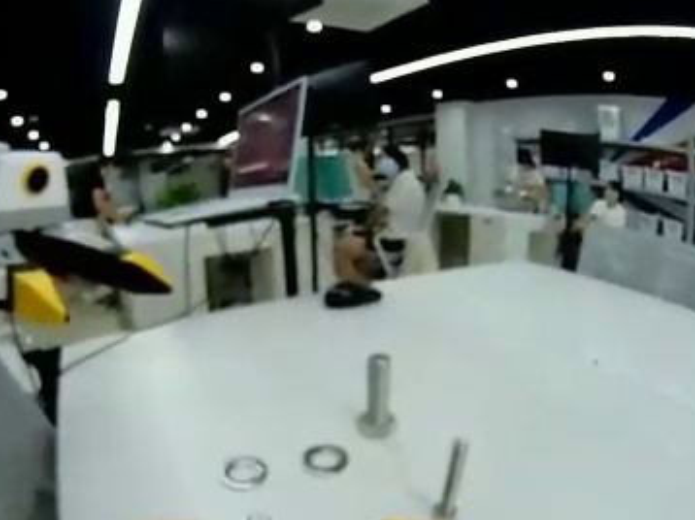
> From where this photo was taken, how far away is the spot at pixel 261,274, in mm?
2548 mm
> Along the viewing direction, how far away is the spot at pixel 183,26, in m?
2.859 m
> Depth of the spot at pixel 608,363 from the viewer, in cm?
46.4 cm
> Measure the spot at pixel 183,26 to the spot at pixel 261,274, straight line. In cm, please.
225.2 cm
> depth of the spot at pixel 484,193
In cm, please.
481.4 cm
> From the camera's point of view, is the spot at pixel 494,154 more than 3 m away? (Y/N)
Y
